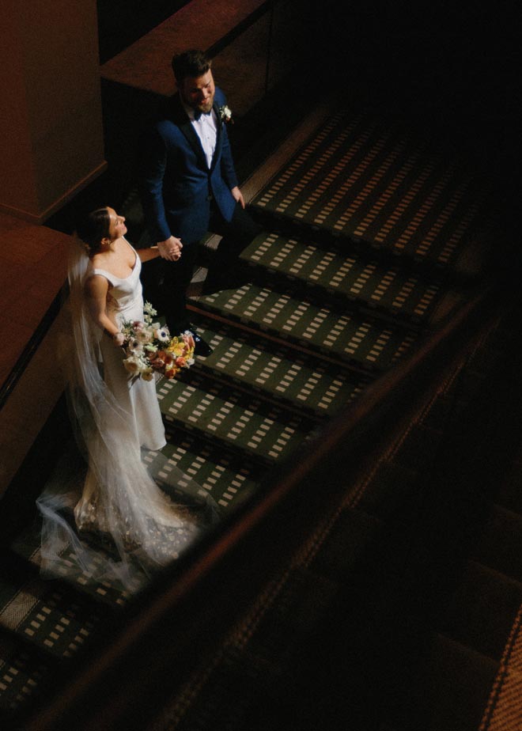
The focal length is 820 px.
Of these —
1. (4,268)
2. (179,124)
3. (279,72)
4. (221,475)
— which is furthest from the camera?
(4,268)

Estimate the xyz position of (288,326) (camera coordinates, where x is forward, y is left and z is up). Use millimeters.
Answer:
(5027, -167, 240)

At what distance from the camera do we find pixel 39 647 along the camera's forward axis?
462 centimetres

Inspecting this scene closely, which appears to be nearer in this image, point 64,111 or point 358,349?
point 358,349

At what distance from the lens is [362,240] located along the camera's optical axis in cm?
521

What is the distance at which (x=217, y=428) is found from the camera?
16.0 feet

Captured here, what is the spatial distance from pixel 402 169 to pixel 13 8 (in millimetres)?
3192

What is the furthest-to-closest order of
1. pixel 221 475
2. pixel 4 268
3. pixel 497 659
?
pixel 4 268 > pixel 221 475 > pixel 497 659

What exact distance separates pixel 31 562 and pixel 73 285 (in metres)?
1.76

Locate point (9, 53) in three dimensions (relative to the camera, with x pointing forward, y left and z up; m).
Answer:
(6.48, 1.98, 2.46)

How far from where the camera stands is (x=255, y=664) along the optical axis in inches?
75.2

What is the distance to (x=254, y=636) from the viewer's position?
2.07m

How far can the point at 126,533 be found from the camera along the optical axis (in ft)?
15.4

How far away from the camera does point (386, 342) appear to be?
4996mm

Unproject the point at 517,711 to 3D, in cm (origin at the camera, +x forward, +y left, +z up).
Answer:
(232, -73, -98)

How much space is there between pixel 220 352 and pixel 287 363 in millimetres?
421

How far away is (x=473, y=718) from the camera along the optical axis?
215cm

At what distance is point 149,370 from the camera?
4.20m

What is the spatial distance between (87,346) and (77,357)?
12 centimetres

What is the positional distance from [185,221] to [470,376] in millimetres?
2051

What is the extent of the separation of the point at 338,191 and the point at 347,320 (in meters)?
1.03

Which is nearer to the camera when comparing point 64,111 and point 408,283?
point 408,283

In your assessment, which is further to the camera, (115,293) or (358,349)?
(358,349)
